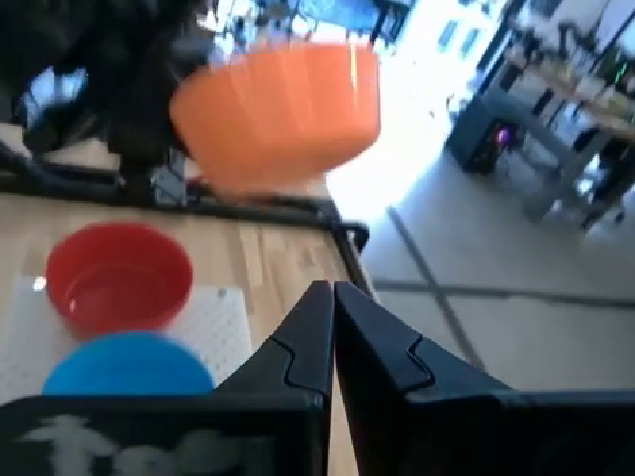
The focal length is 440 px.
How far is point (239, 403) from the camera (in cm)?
3.5
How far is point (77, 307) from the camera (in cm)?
37.6
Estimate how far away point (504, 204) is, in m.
3.345
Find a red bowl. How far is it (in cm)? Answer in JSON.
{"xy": [118, 272], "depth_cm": 42.3}
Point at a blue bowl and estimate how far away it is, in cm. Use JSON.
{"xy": [130, 363], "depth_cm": 34.5}
